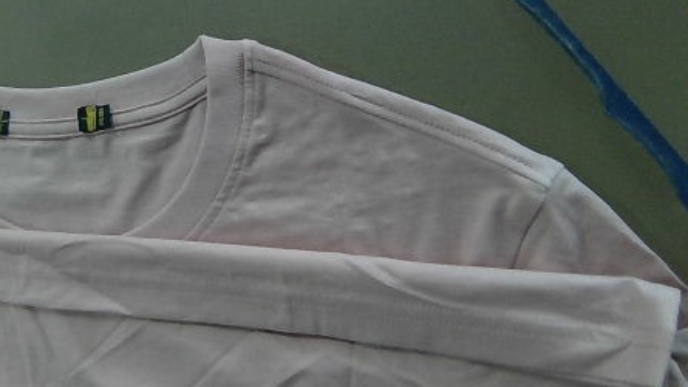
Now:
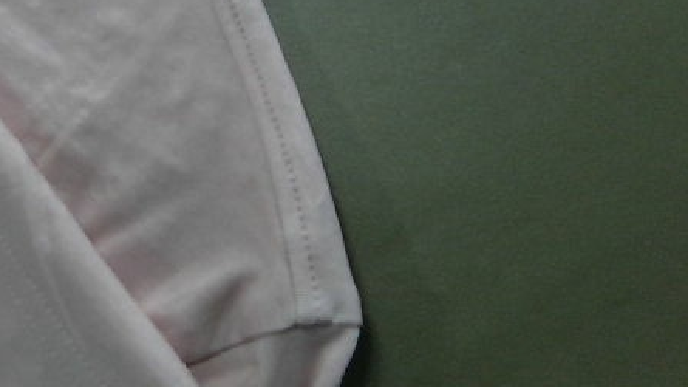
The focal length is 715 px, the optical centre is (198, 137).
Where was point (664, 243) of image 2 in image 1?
out of view
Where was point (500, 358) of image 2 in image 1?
out of view
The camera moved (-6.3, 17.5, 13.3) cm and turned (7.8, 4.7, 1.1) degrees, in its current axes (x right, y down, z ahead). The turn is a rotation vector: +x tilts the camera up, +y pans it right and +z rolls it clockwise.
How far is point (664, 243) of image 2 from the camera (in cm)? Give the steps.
Match in image 1: out of view, so can't triangulate
Depth by eye ~ 14.6 cm
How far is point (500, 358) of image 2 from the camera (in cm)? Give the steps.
Match in image 1: out of view, so can't triangulate
Depth by eye ~ 15.0 cm
